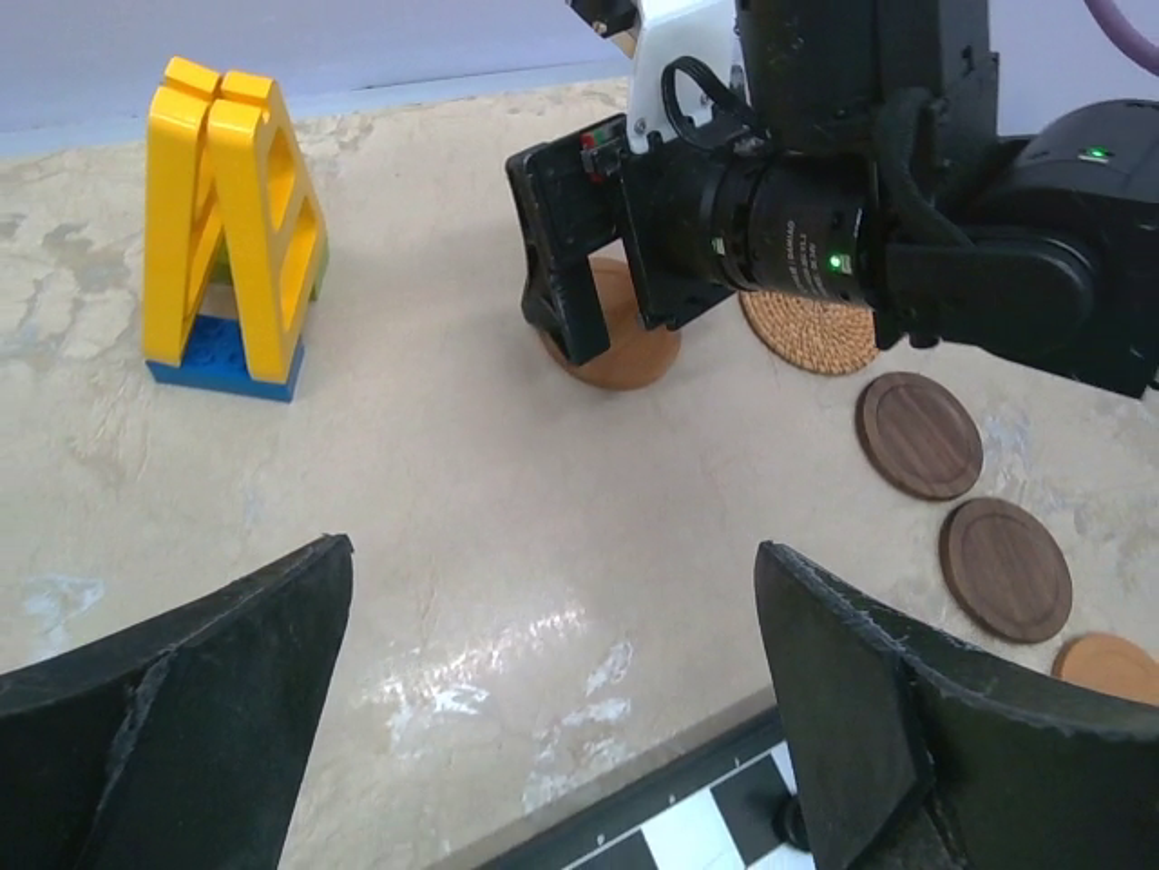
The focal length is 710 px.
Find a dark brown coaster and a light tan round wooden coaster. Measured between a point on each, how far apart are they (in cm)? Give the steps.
Dark brown coaster: at (1007, 575), depth ≈ 42.1 cm
Light tan round wooden coaster: at (641, 354), depth ≈ 40.8 cm
Offset in the image plane ≈ 25.7 cm
Depth offset = 42.1 - 40.8 = 1.3 cm
Total distance = √(offset in the image plane² + depth offset²) = √(25.7² + 1.3²) = 25.7 cm
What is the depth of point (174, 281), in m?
0.292
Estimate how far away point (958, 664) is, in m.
0.084
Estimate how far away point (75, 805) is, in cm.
6.8
